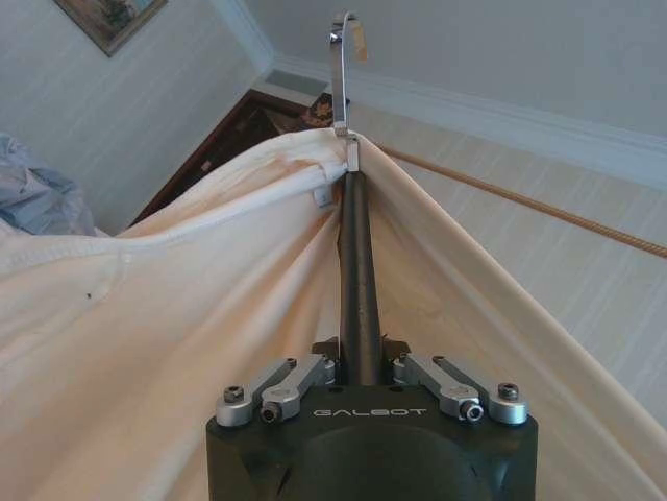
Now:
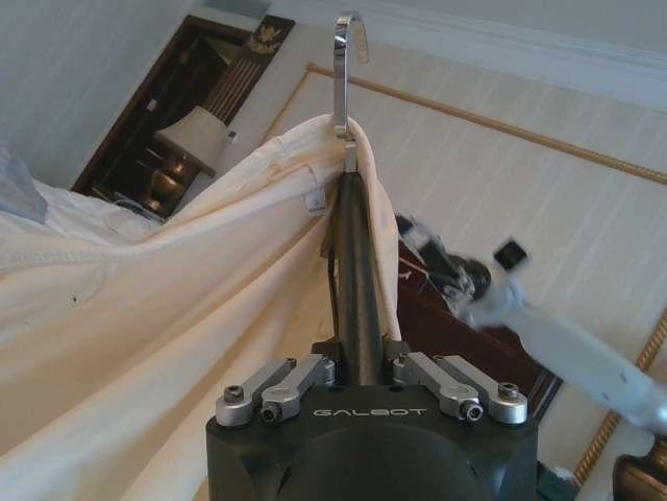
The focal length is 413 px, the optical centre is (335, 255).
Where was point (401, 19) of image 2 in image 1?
[452, 103]
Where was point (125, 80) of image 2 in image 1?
[185, 142]
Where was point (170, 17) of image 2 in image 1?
[233, 90]
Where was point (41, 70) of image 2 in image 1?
[113, 129]
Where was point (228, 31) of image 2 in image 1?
[285, 105]
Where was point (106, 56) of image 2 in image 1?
[172, 120]
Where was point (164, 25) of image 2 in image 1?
[227, 97]
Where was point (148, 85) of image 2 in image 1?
[205, 147]
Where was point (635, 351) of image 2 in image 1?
out of view
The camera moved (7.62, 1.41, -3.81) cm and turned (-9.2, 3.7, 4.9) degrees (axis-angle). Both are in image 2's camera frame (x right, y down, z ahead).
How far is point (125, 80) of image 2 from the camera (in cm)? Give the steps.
In image 1: (185, 142)
Lens distortion: small
Without the rotation = (185, 142) rotated by (9.2, -3.7, -4.9) degrees = (131, 78)
Parallax in x = 131 - 125 = 6 px, too small to triangulate
Depth by eye: about 330.9 cm
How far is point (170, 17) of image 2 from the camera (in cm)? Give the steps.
In image 1: (233, 90)
Lens distortion: small
Without the rotation = (233, 90) rotated by (9.2, -3.7, -4.9) degrees = (176, 15)
Parallax in x = 176 - 170 = 6 px, too small to triangulate
Depth by eye: about 335.7 cm
